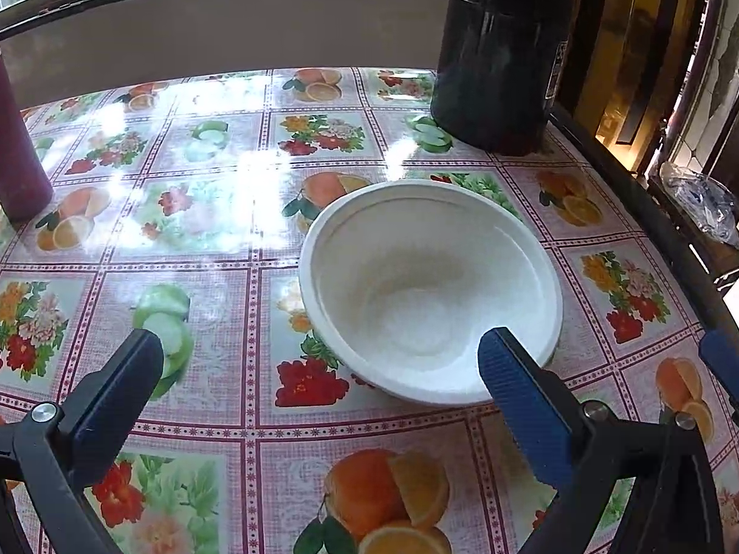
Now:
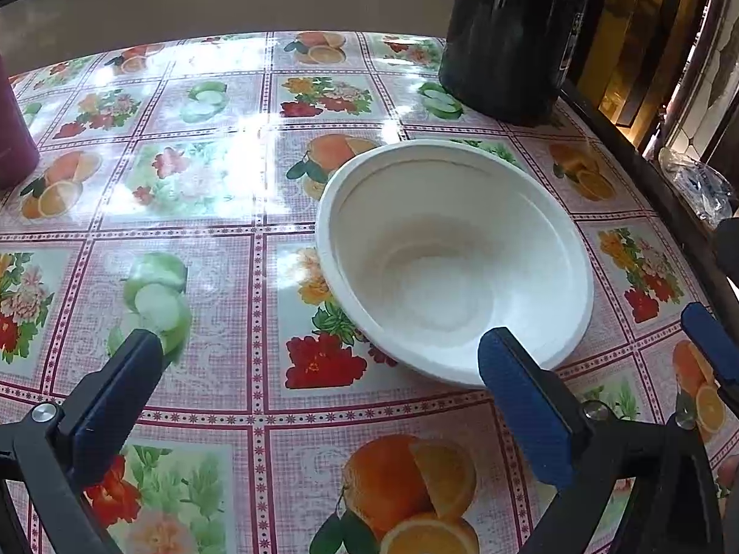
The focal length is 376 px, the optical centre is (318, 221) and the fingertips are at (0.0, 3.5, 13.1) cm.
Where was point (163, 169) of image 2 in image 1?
[168, 206]
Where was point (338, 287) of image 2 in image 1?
[317, 318]
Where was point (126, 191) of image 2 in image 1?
[135, 227]
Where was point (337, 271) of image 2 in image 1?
[317, 303]
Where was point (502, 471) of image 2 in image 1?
[475, 484]
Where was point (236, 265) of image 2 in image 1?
[233, 297]
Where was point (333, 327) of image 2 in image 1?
[319, 353]
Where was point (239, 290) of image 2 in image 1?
[236, 318]
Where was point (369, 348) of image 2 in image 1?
[351, 372]
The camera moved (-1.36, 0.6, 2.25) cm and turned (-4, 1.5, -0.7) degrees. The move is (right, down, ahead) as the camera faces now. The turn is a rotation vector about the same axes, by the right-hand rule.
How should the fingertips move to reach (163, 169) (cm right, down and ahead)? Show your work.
Same point in image 1: (168, 206)
Lens distortion: small
Without the rotation = (168, 206) rotated by (4, -1.5, 0.7) degrees = (156, 177)
Disparity in y = 177 - 169 = 8 px, too small to triangulate
Depth by eye ~ 28.1 cm
Right of the camera ~ -12.5 cm
Down from the camera ~ -4.2 cm
From the fingertips = (right, down, depth) - fingertips = (-12.5, -4.2, 28.1) - (0.0, 3.5, 13.1) = (-12.5, -7.7, 15.0) cm
Between the fingers? no
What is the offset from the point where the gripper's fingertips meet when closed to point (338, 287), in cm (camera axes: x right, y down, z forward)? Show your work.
Same point in image 1: (317, 318)
Lens distortion: small
Without the rotation = (317, 318) rotated by (4, -1.5, 0.7) degrees = (306, 290)
Disparity in x = 306 - 338 = -32 px
Pixels from centre = 306 - 318 = -12 px
Depth = (focal length * move right - pixels from centre * move ahead) / disparity = (376 * (-1.36) - (-12) * 2.25) / (-32) = (-511.36 - (-27)) / (-32) = -484.36 / (-32) = 15.1 cm
Right of the camera = (x - centre x) * depth / focal length = (338 - 318) * 15.1 / 376 = 0.8 cm
Down from the camera = (y - centre y) * depth / focal length = (287 - 221) * 15.1 / 376 = 2.7 cm
From the fingertips = (right, down, depth) - fingertips = (0.8, 2.7, 15.1) - (0.0, 3.5, 13.1) = (0.8, -0.8, 2.0) cm
Between the fingers? no
